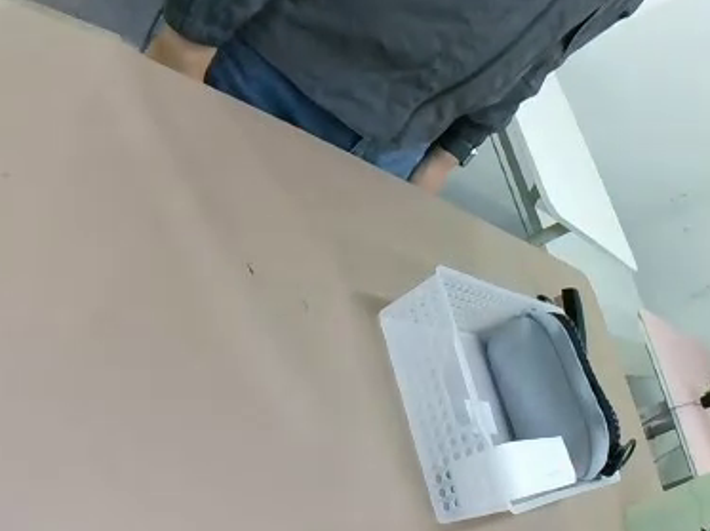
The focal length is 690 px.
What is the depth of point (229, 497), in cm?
39.0
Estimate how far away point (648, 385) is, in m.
2.138
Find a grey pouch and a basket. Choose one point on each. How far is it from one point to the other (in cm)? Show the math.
Grey pouch: at (541, 372), depth ≈ 71.8 cm
Basket: at (482, 472), depth ≈ 53.3 cm
Difference across the image ≈ 10.0 cm
Depth difference = 71.8 - 53.3 = 18.5 cm
Distance = √(difference across the image² + depth difference²) = √(10.0² + 18.5²) = 21.0 cm
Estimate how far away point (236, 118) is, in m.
0.535
